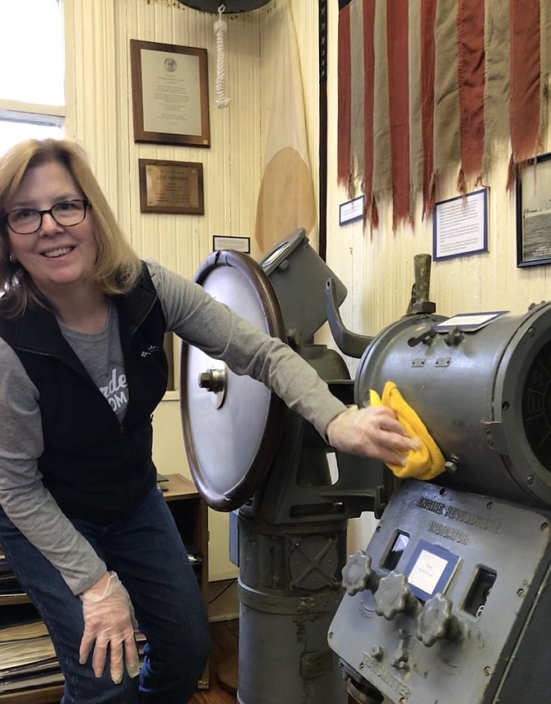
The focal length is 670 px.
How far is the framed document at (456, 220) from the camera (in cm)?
168.8
